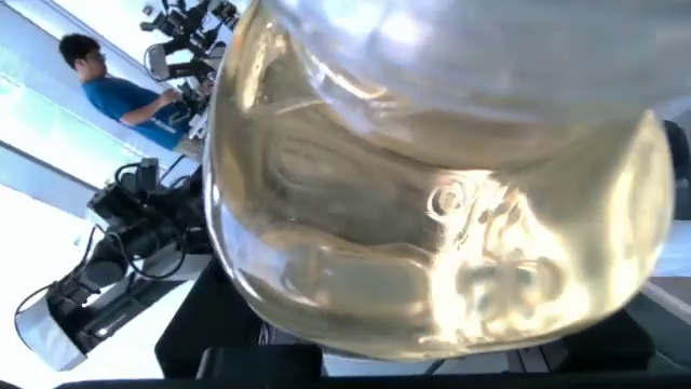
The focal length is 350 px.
(1) How far away does the point at [68, 332] sit from the point where this was shot (cm)? Reply in plain English.
Solution: Around 54.1 cm.
